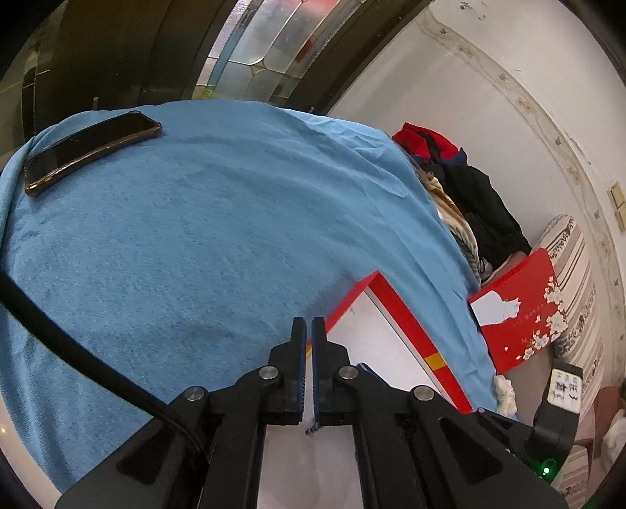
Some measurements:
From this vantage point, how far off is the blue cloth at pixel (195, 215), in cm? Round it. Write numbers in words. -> Eighteen centimetres.
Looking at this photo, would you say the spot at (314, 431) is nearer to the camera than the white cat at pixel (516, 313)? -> Yes.
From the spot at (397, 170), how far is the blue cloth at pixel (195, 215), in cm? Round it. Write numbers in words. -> Forty-two centimetres.
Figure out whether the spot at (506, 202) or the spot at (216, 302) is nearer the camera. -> The spot at (216, 302).
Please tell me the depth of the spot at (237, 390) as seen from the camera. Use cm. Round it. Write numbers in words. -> Eight centimetres.
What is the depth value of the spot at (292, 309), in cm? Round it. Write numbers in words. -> Nineteen centimetres.
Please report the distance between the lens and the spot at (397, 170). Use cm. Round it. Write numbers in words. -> Forty-six centimetres.
